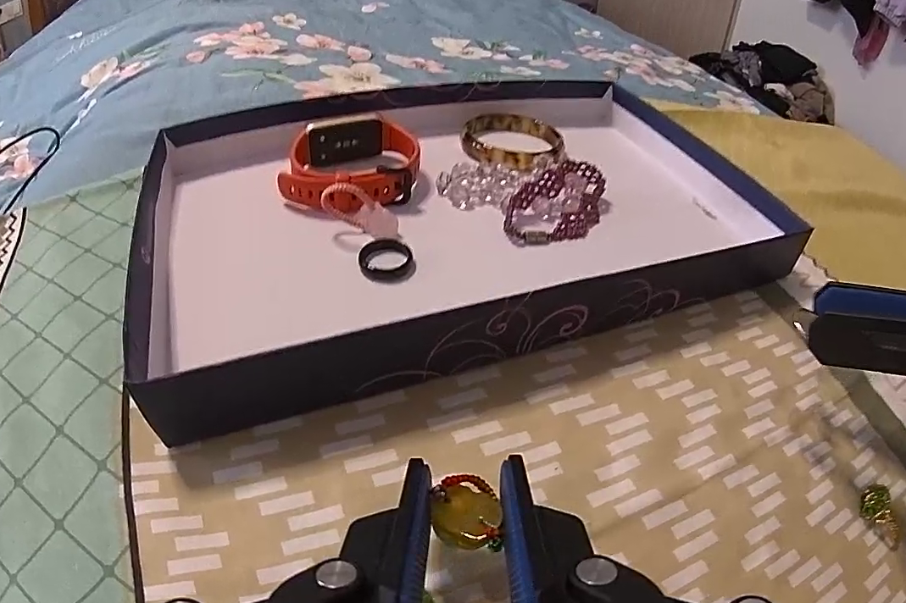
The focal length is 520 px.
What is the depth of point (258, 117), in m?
0.255
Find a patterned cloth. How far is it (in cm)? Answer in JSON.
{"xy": [669, 439], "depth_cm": 16.5}
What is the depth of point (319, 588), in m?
0.074
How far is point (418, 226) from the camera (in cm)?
23.2
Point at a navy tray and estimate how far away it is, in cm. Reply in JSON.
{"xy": [373, 380], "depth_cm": 16.2}
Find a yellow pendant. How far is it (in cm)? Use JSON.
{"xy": [466, 526], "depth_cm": 11.8}
